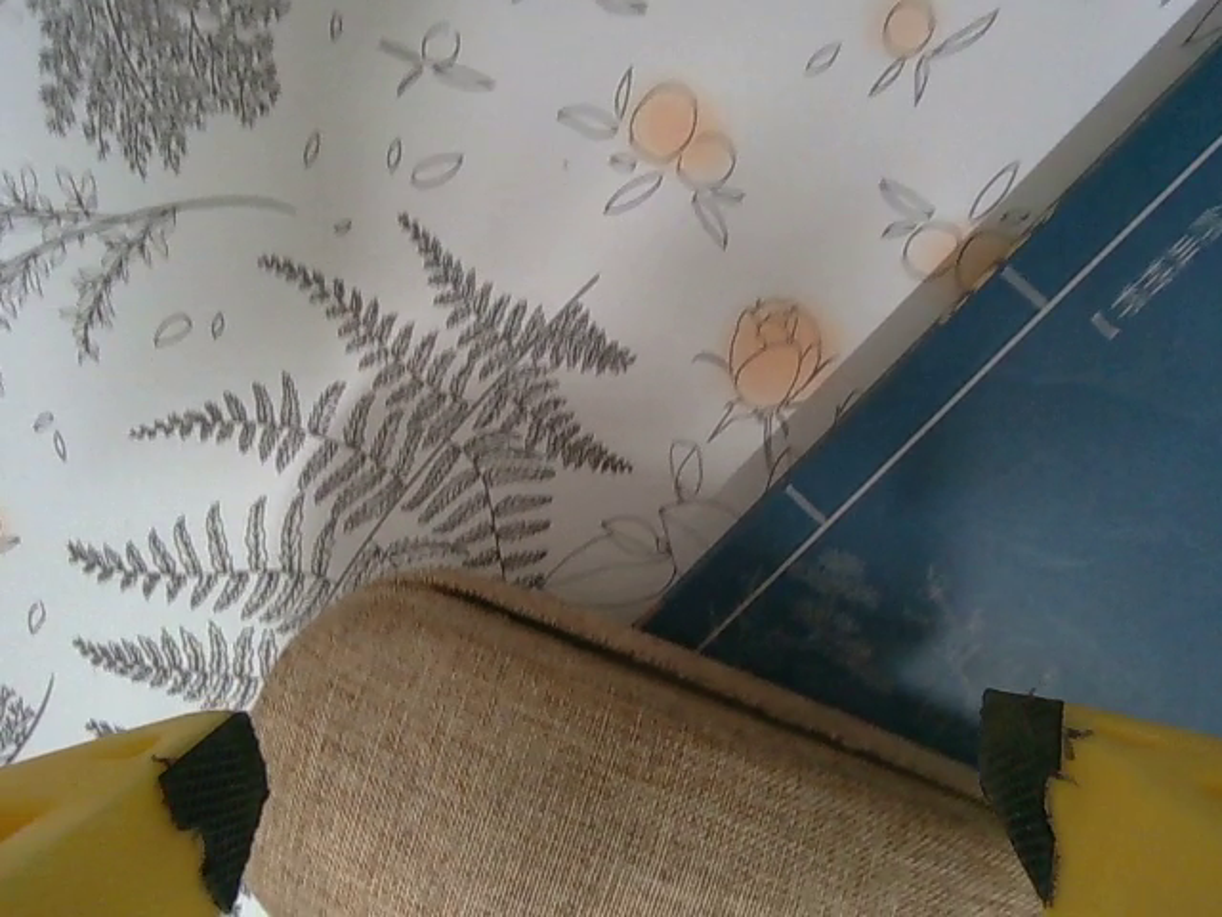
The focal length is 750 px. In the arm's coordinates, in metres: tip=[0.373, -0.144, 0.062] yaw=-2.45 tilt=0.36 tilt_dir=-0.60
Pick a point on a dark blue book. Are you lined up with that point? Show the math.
Dark blue book: at (1032, 516)
Spot straight below the gripper: (632, 711)
Error right in the picture ~ 0.063 m
Error up in the picture ~ 0.022 m
Picture right, in the arm's axes = (cos(yaw), sin(yaw)) = (cos(-2.45), sin(-2.45)) = (-0.770, -0.638)
Picture up, in the arm's axes = (-sin(yaw), cos(yaw)) = (0.638, -0.770)
Move = error right * picture right + error up * picture up = 0.063 * (-0.770, -0.638) + 0.022 * (0.638, -0.770) = (-0.034, -0.057) m
Goal = tip + move = (0.373, -0.144) + (-0.034, -0.057) = (0.339, -0.201) m
Distance to move = sqrt((-0.034)**2 + (-0.057)**2) = 0.066 m
Lined up (within 0.02 m)? 0.066 >= 0.02, so no
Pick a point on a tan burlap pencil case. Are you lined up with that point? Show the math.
Tan burlap pencil case: at (611, 765)
Spot straight below the gripper: (632, 711)
Error right in the picture ~ -0.003 m
Error up in the picture ~ -0.007 m
Picture right, in the arm's axes = (cos(yaw), sin(yaw)) = (cos(-2.45), sin(-2.45)) = (-0.770, -0.638)
Picture up, in the arm's axes = (-sin(yaw), cos(yaw)) = (0.638, -0.770)
Move = error right * picture right + error up * picture up = -0.003 * (-0.770, -0.638) + (-0.007) * (0.638, -0.770) = (-0.002, 0.007) m
Goal = tip + move = (0.373, -0.144) + (-0.002, 0.007) = (0.371, -0.137) m
Distance to move = sqrt((-0.002)**2 + 0.007**2) = 0.007 m
Lined up (within 0.02 m)? 0.007 < 0.02, so yes
